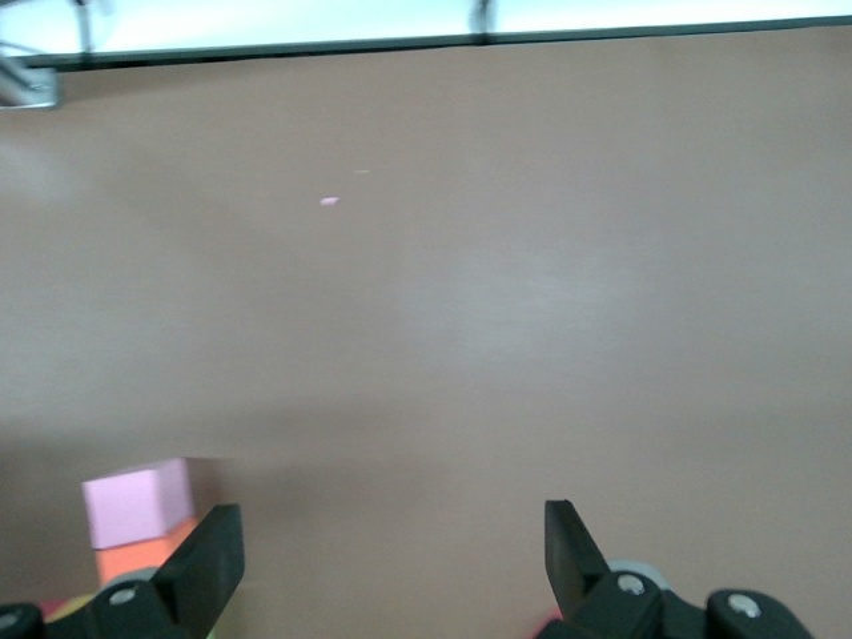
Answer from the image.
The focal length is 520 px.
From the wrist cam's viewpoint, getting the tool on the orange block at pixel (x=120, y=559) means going down.
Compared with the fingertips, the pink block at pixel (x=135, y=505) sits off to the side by 24.9 cm left.
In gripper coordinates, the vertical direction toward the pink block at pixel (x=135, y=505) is down.
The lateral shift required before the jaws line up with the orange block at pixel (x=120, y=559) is 25.8 cm left.
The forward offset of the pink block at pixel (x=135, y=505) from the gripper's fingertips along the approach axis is 28.0 cm.
